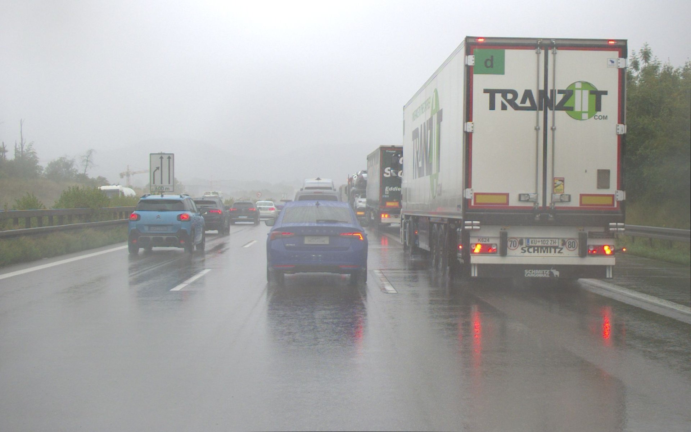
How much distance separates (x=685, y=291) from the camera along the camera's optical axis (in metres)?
19.1

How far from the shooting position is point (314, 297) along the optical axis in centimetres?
2041

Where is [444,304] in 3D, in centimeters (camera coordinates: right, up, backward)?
(158, -144, -1935)

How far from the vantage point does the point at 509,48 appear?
19.3 m

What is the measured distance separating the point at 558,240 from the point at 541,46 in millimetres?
3041

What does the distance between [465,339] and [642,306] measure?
2795mm

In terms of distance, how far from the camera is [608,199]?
19372 millimetres

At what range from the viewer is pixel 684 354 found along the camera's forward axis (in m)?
19.0

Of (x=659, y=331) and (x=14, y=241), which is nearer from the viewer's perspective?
(x=659, y=331)

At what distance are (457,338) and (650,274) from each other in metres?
3.19

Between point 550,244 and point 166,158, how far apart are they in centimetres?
4673

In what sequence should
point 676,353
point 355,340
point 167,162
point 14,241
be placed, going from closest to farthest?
1. point 676,353
2. point 355,340
3. point 14,241
4. point 167,162

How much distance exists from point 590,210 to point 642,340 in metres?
2.16

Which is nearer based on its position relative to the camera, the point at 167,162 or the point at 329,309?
the point at 329,309

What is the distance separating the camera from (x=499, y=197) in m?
19.4

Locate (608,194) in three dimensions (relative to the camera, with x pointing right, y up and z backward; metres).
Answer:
(4.16, 0.26, -19.36)

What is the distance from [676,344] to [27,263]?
48.8ft

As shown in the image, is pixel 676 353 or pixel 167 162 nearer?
pixel 676 353

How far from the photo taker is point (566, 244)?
1948cm

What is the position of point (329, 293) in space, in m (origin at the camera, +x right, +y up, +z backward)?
(-0.22, -1.34, -20.35)

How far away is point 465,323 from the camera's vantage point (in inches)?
763

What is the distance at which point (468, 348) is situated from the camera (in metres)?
19.4

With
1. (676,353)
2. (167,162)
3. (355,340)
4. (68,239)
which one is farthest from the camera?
(167,162)
